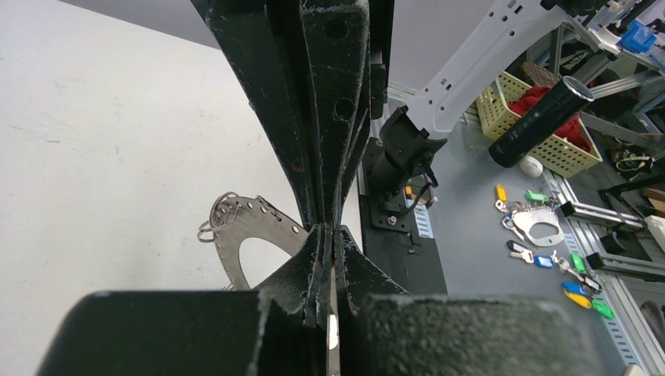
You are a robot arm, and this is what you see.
**Question:** camera-to-yellow basket at (x=566, y=156) minus camera-to-surface at (x=619, y=312)? (in centimeters) Round it.
**Answer:** Roughly 18 centimeters.

**Question:** Check which of the surface at (x=150, y=79) and the surface at (x=346, y=121) is farther from the camera.
**Answer:** The surface at (x=150, y=79) lies farther out.

**Question:** Which one is more distant from the lens: the surface at (x=426, y=292) or the surface at (x=247, y=111)?
**Answer:** The more distant is the surface at (x=247, y=111).

**Question:** how far away is the surface at (x=101, y=182) from the camera in this shot
(in centimeters) Round it.
**Answer:** Estimated at 41 centimeters.

**Question:** The surface at (x=150, y=79) and the yellow basket at (x=566, y=156): distance? (in centimeters) Round it.
**Answer:** I get 90 centimeters.

**Question:** What's the distance to the surface at (x=594, y=279) from the camera position? (in centimeters) Round it.
**Answer:** Somewhere near 66 centimeters.

